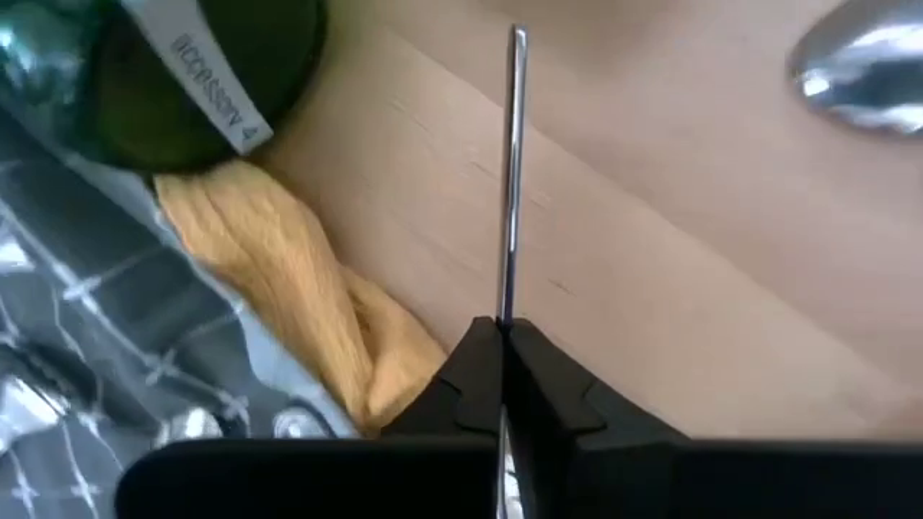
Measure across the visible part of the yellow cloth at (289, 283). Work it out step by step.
Physical span ≈ 3.0 cm
Endpoints: (258, 314), (330, 245)
Span in the image = sqrt((330 - 258)^2 + (314 - 245)^2) = 100 px
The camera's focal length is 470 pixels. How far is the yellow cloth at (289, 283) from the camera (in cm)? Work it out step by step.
Distance from the camera = focal length * physical span / span in the image = 470 * 3.0 / 100 = 14.1 cm
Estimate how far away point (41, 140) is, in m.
0.128
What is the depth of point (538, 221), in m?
0.146
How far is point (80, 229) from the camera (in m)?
0.127
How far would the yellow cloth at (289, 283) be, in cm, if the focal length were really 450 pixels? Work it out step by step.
Distance from the camera = focal length * physical span / span in the image = 450 * 3.0 / 100 = 13.5 cm
